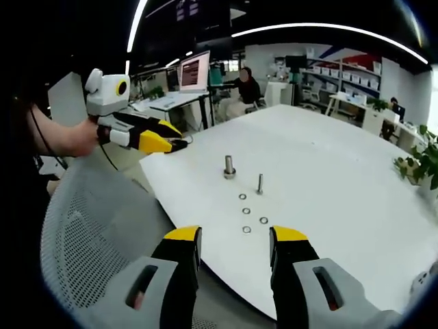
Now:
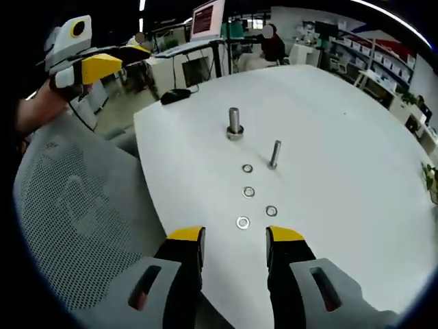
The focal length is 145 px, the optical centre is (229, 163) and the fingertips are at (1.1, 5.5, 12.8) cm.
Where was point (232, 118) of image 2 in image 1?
[227, 163]
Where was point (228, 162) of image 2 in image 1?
[226, 194]
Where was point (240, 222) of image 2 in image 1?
[243, 230]
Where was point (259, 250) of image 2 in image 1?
[261, 251]
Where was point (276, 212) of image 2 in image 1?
[267, 221]
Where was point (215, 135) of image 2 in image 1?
[214, 176]
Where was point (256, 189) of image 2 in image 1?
[251, 209]
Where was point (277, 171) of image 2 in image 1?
[265, 195]
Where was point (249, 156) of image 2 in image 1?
[243, 188]
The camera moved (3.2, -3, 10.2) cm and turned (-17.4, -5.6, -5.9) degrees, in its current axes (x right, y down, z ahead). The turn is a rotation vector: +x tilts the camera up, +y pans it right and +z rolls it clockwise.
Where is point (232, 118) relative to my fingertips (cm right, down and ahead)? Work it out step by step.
Match in image 1: (227, 163)
Lens distortion: small
Corrected for the turn = (227, 163) rotated by (17.4, 5.6, 5.9) degrees = (244, 118)
Parallax in x = 244 − 232 = 12 px
Pixels from centre = 244 − 229 = 15 px
Depth = (focal length × move right − pixels from centre × move ahead) / parallax = (145 × 3.2 − 15 × 10.2) / 12 = (464 − 153) / 12 = 311 / 12 = 25.9 cm
Right of the camera ≈ 0.4 cm
Down from the camera ≈ -8.3 cm
Offset = (right, down, depth) − fingertips = (0.4, -8.3, 25.9) − (1.1, 5.5, 12.8) = (-0.7, -13.8, 13.1) cm
Would closing now pinch that exact spot? no
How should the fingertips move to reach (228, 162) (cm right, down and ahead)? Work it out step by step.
Match in image 1: (226, 194)
Lens distortion: small
Corrected for the turn = (226, 194) rotated by (17.4, 5.6, 5.9) degrees = (239, 150)
Parallax in y = 150 − 162 = -12 px
Pixels from centre = 150 − 163 = -13 px
Depth = (focal length × move down − pixels from centre × move ahead) / parallax = (145 × (-3) − (-13) × 10.2) / (-12) = (-435 − (-132.6)) / (-12) = -302.4 / (-12) = 25.2 cm
Right of the camera = (x − centre x) × depth / focal length = (228 − 229) × 25.2 / 145 = -0.2 cm
Down from the camera = (y − centre y) × depth / focal length = (162 − 163) × 25.2 / 145 = -0.2 cm
Offset = (right, down, depth) − fingertips = (-0.2, -0.2, 25.2) − (1.1, 5.5, 12.8) = (-1.3, -5.7, 12.4) cm
Would closing now pinch that exact spot? no
